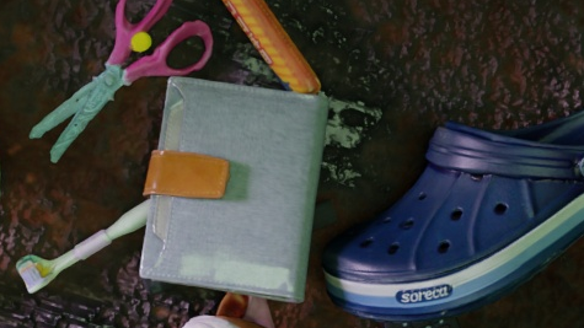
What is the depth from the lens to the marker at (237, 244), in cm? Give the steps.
Edges: (142, 242), (312, 242)
Actual span parallel to the image plane ≈ 10.9 cm
Span in pixels = 312 − 142 = 170 px
Focal length ≈ 1130 px
Depth = focal length × actual span ÷ span in pixels = 1130 × 10.9 ÷ 170 = 72.5 cm
